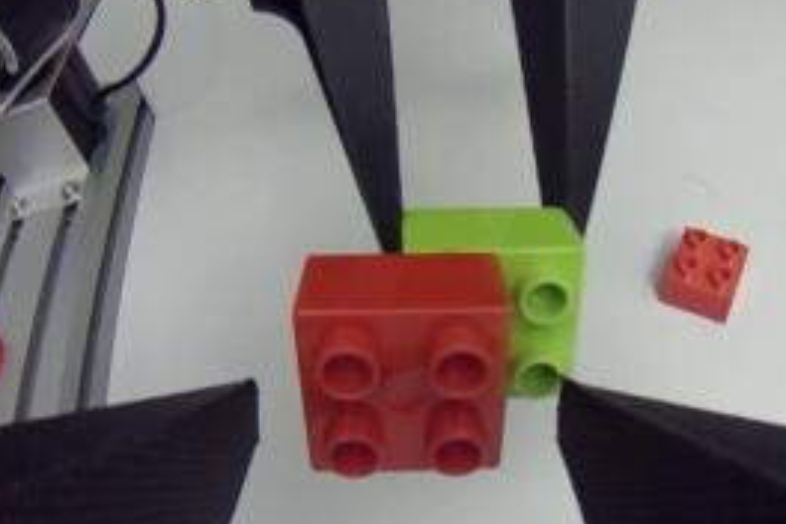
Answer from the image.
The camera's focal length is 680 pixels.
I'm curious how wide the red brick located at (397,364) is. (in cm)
3.0
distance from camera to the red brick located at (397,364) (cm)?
9.8
